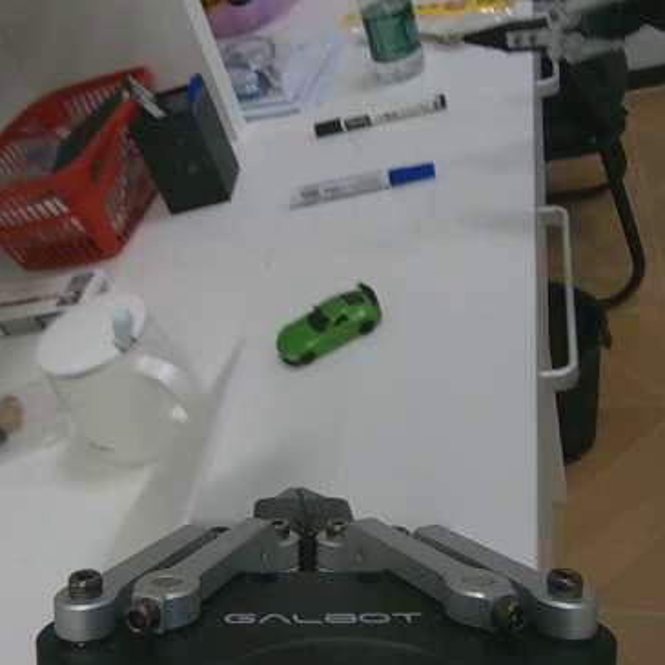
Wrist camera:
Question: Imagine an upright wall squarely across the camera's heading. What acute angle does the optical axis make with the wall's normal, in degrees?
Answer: 39

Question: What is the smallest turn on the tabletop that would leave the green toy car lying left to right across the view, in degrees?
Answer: 22

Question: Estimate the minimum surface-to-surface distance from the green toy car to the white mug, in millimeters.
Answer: 72

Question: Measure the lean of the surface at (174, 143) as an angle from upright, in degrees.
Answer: 0

